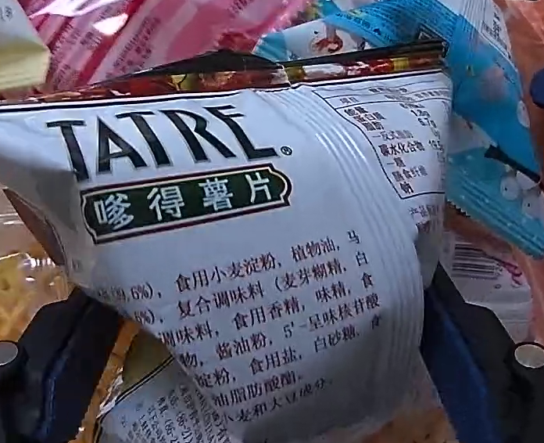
Could you check which is nearer to the camera, point (517,321) or point (306,217)?
A. point (517,321)
B. point (306,217)
-> B
Could you check which is nearer to the camera, point (365,225) or point (496,250)?
A. point (365,225)
B. point (496,250)
-> A
Could you check which is nearer to the camera, point (412,8) or point (219,155)?
A. point (412,8)
B. point (219,155)
-> B
Compute the depth of point (278,124) in camera coordinates.
A. 12.7 centimetres
B. 8.4 centimetres
-> B
I'd like to know the distance between point (278,124) and point (412,8).
A. 7.2 centimetres
B. 14.5 centimetres
C. 1.8 centimetres
D. 3.6 centimetres
-> A
